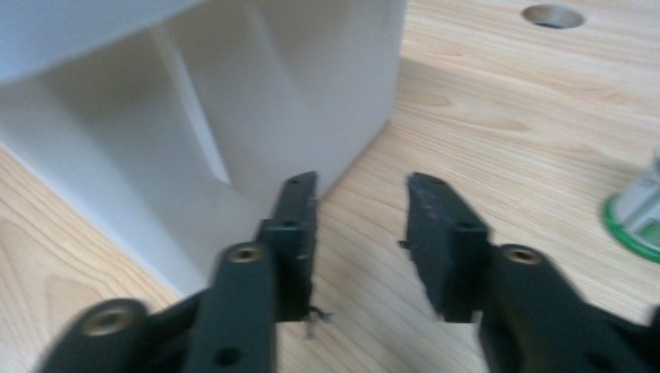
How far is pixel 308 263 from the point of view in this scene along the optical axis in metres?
0.080

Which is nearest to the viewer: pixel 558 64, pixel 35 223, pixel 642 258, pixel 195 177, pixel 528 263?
pixel 528 263

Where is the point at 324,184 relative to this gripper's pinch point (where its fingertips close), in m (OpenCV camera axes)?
(-0.011, -0.008, 0.055)

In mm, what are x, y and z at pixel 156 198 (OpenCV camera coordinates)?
(-44, 3, 85)

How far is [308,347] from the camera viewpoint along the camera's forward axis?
0.132m

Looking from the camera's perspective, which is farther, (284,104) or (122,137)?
(284,104)

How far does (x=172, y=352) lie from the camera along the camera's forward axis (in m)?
0.059

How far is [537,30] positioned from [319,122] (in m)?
0.256

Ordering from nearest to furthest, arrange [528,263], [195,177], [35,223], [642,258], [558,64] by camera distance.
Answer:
[528,263] < [195,177] < [642,258] < [35,223] < [558,64]

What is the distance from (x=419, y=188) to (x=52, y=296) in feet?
0.553

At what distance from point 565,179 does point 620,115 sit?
0.243ft

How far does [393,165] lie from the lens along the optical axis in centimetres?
19.2

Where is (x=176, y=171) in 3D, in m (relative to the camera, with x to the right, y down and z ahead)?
(-0.039, -0.004, 0.086)

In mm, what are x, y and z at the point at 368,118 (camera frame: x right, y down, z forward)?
(20, -35, 177)

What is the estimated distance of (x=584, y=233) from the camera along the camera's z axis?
0.515ft

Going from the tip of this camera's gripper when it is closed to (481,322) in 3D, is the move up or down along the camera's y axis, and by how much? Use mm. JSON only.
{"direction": "down", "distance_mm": 23}

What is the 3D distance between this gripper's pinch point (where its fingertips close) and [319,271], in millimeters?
53

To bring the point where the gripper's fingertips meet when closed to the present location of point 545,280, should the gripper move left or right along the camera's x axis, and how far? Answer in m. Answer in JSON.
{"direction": "right", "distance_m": 0.031}

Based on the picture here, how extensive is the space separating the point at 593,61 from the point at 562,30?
49mm

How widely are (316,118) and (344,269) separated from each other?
0.068m

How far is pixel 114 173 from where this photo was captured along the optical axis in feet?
0.240

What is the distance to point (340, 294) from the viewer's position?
0.145 metres

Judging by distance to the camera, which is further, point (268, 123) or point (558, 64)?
point (558, 64)

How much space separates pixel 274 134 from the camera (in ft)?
0.371

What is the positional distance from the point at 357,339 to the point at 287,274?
7.1 cm

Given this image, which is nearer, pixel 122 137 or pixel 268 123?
pixel 122 137

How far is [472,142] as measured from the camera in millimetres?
201
